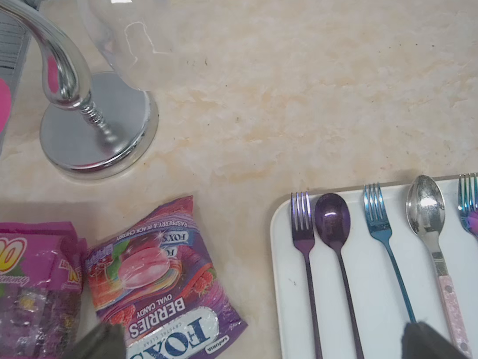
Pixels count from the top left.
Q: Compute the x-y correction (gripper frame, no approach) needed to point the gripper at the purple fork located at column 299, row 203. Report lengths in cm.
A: right by 5.3cm and down by 9.6cm
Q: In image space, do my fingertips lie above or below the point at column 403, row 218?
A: below
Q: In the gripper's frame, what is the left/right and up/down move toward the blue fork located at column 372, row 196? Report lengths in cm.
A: right by 13.4cm and down by 9.0cm
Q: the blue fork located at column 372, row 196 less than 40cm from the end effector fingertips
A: yes
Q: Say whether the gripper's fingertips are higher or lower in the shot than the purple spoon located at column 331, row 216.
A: lower
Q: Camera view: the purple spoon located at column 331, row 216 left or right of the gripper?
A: right
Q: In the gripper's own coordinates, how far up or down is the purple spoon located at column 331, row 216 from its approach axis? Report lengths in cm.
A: down by 9.9cm
